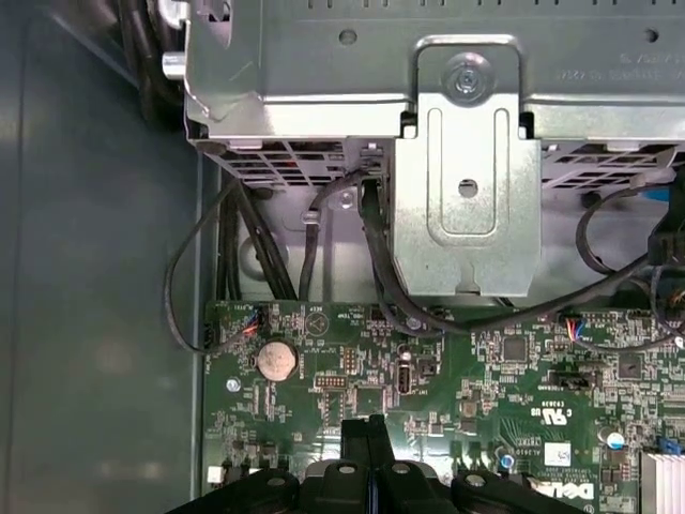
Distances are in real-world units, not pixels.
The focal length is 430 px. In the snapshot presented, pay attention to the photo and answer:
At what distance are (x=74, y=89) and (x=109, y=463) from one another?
0.413ft

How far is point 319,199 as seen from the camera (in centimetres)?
23.1

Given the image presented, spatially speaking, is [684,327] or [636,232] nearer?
[684,327]

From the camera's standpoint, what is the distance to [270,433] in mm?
223

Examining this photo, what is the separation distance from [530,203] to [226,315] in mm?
158

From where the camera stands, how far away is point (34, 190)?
4.51 inches

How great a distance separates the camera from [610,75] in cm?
13.8

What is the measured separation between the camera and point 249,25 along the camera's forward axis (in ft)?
0.435

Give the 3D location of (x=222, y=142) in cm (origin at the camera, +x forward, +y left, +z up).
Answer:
(15.4, 4.3, 4.3)

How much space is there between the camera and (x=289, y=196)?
0.794 feet

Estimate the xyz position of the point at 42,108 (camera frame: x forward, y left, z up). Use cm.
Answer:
(11.5, 8.2, 4.2)

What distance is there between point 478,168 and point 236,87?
8.0 cm

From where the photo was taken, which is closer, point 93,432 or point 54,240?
point 54,240

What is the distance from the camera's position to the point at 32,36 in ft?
0.363

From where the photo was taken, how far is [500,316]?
21.0 cm

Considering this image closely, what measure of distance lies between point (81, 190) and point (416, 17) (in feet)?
0.402

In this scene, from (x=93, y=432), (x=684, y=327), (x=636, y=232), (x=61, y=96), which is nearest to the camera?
(x=61, y=96)

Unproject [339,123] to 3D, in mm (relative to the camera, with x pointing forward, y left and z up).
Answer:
(145, 0, 47)

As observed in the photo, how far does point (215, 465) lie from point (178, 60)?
0.205 m

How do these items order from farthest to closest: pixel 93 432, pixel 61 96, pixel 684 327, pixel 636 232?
pixel 636 232
pixel 684 327
pixel 93 432
pixel 61 96

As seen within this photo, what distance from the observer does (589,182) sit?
0.208 m

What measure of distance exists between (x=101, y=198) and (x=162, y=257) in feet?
0.151

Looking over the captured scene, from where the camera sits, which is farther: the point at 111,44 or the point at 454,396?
the point at 454,396
